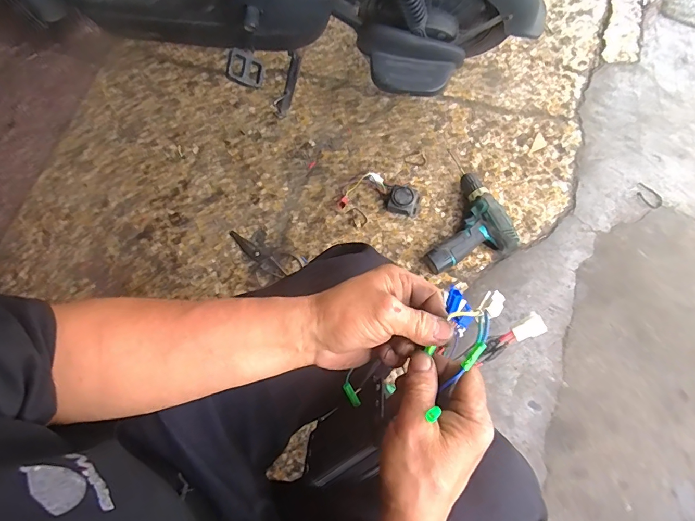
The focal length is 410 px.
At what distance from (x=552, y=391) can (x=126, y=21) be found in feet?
3.608

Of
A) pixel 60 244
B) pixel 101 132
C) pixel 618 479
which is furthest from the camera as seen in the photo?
pixel 101 132

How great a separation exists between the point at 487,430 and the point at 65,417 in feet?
0.999

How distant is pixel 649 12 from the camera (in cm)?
104.5

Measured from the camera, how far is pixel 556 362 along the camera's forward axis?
78.1cm

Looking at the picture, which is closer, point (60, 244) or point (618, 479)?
point (618, 479)

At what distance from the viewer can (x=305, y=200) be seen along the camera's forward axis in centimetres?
91.4

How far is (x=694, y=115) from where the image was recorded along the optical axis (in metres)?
0.974

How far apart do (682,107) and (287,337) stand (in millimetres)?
1161

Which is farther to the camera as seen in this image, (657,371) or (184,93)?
(184,93)

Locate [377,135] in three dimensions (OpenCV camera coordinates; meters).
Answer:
(0.069, -0.293, 0.954)

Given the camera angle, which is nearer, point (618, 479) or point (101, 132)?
point (618, 479)

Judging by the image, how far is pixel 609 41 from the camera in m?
1.017

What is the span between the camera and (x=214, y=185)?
3.047 feet

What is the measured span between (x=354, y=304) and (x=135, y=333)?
16.4cm

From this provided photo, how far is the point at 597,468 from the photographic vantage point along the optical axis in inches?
29.18

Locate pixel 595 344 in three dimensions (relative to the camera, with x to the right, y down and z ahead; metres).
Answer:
(0.496, 0.168, 0.811)

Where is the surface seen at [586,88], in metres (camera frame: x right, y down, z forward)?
(0.570, -0.410, 0.973)

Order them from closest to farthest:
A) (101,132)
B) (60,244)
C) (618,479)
(618,479), (60,244), (101,132)

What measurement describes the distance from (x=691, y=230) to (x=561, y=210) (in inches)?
11.80

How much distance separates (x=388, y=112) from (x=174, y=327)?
2.659ft

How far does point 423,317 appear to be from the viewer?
305 mm

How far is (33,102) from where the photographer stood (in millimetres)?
988
